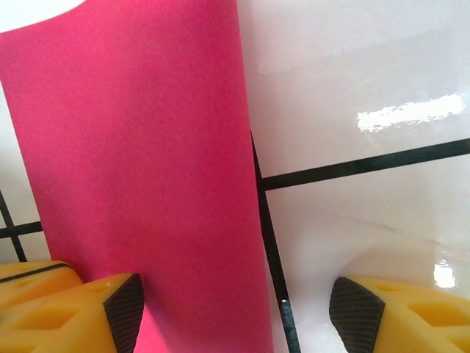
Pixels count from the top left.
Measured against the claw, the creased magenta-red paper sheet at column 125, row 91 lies left.
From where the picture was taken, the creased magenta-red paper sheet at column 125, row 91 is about 8.8 cm away.
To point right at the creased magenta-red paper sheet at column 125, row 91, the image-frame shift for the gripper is up.
